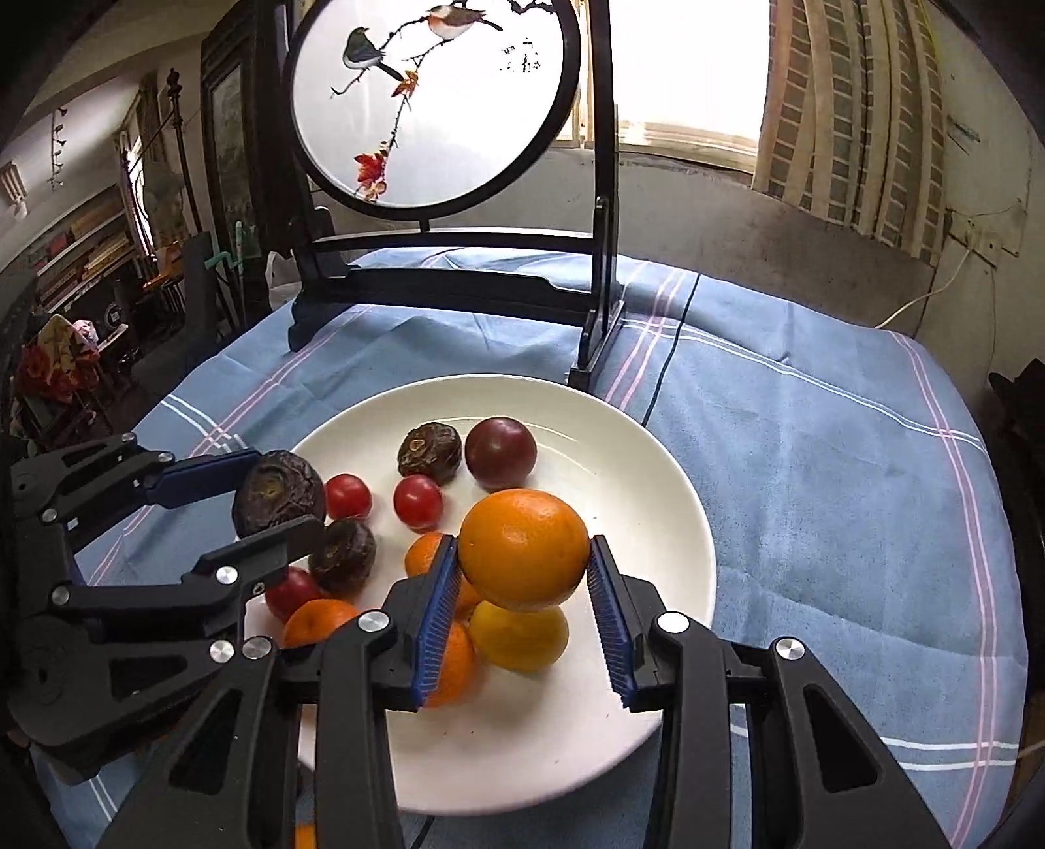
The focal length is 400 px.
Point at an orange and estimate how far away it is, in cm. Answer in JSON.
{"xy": [524, 543], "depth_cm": 10.5}
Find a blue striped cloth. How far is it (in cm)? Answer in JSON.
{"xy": [833, 455], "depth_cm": 24.4}
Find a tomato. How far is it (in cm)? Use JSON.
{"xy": [415, 499], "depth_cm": 20.9}
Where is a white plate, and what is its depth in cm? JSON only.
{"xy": [528, 738], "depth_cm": 13.7}
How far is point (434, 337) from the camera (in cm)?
38.1
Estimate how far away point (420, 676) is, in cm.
6.9
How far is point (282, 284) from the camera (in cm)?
103.5
